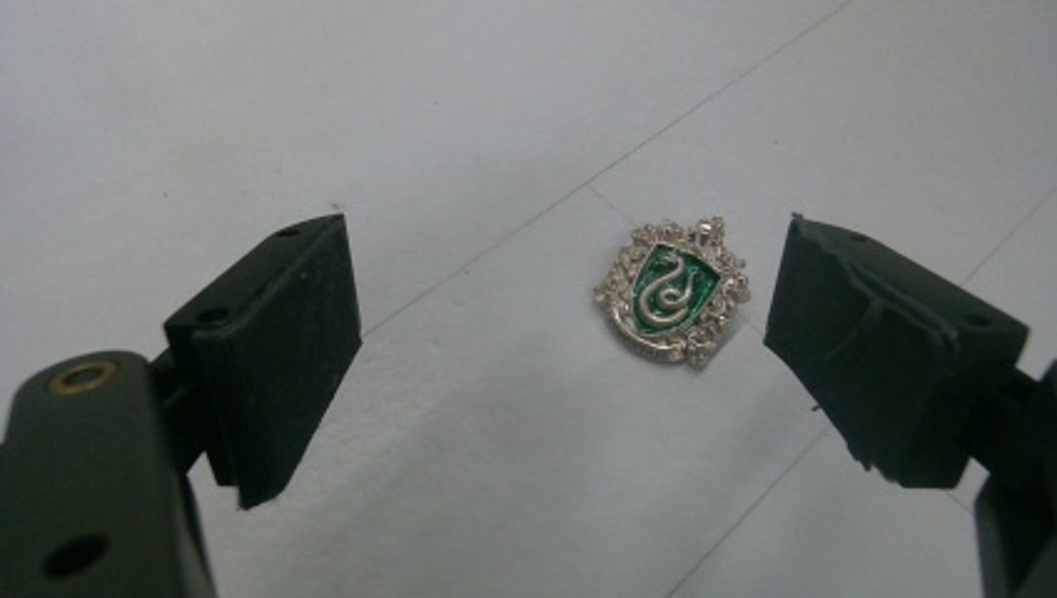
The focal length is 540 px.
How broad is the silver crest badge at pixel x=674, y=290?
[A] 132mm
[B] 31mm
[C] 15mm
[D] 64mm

B

